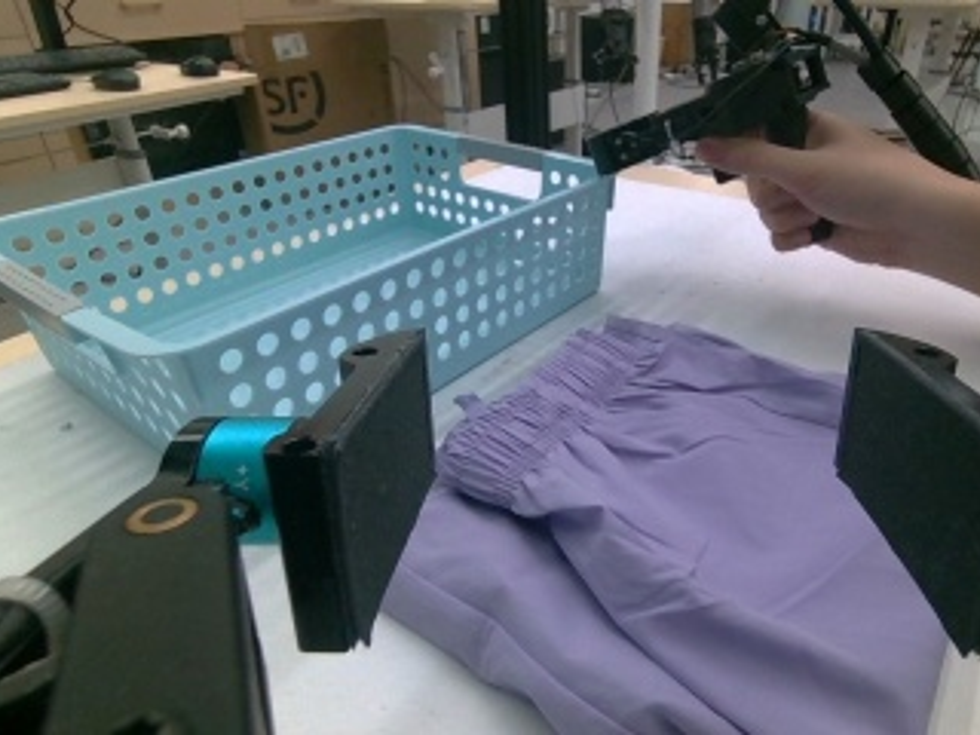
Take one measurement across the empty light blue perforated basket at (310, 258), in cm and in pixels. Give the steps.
Physical size ≈ 30.8 cm
Edge pixels: (42, 343), (603, 214)
Apparent size = √((603 − 42)² + (343 − 214)²) = 576 px
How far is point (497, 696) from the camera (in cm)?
20.9
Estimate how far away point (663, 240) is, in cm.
54.3
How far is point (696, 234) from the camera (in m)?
0.557
